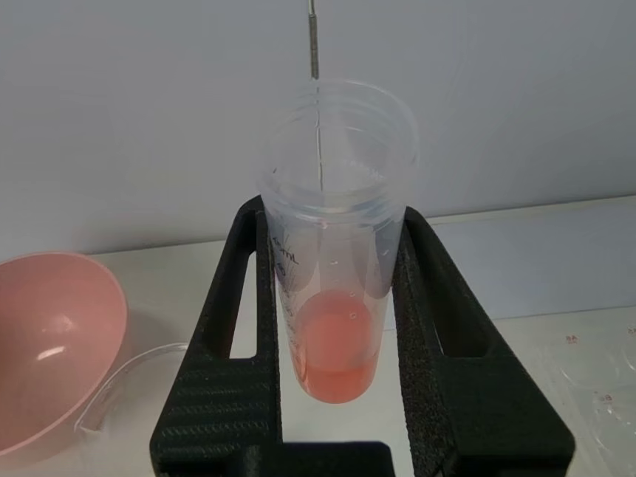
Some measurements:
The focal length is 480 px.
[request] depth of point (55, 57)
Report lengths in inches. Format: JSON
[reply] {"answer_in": 11.8}
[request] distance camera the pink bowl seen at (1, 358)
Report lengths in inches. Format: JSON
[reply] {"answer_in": 13.5}
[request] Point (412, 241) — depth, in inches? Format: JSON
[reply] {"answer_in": 4.4}
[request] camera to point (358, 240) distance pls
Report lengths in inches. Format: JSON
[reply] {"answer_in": 4.0}
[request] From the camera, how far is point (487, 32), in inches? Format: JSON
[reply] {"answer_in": 13.0}
